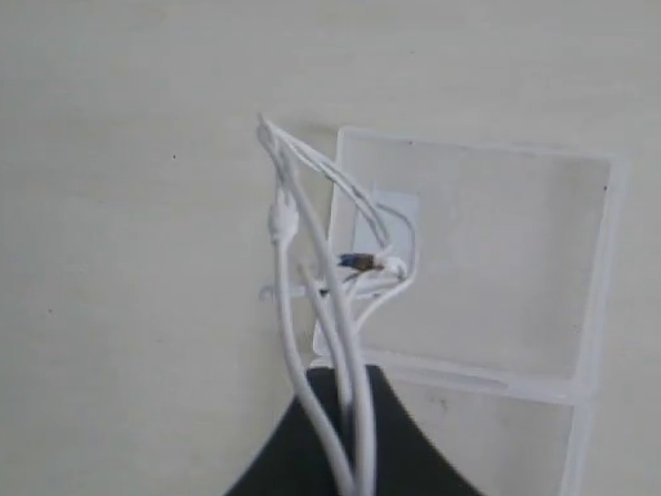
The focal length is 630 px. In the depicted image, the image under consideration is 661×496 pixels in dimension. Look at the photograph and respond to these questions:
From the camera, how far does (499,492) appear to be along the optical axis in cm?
26.7

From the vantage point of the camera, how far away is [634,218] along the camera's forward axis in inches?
9.84

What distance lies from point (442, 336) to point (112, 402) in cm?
15.2

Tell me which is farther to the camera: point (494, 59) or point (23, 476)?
point (23, 476)

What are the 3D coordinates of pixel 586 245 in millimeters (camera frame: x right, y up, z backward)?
(102, 1, -253)

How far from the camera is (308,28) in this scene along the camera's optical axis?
26.6 centimetres

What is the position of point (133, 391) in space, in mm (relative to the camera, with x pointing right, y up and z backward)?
(-89, -65, -291)

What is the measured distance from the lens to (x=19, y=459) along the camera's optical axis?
303 millimetres

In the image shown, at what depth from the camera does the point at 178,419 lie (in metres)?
0.288

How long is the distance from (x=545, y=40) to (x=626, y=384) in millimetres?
140

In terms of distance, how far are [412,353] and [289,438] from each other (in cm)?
18.2

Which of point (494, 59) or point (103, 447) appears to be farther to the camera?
point (103, 447)

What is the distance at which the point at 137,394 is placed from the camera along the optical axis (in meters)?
0.291

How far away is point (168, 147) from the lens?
280 millimetres

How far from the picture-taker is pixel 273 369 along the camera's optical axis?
27.9cm

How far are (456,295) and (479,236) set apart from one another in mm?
26

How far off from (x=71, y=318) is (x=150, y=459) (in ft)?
0.240

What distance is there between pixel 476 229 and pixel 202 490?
0.167 metres

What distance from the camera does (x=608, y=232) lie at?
25.1 centimetres

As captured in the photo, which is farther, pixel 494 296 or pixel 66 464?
pixel 66 464

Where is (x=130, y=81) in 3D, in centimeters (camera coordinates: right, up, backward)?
(-8.8, 7.3, -28.1)
